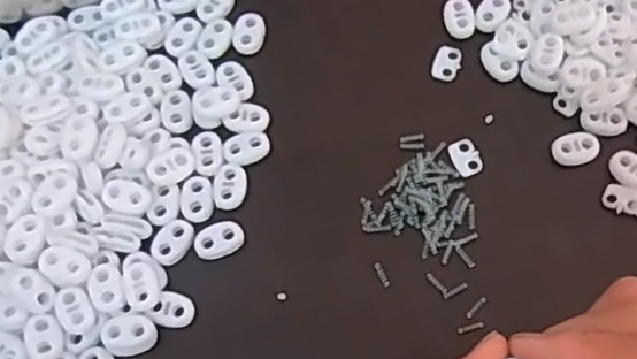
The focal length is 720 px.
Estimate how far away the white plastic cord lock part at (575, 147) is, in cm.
34.6
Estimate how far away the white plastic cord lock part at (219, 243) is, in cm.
33.2
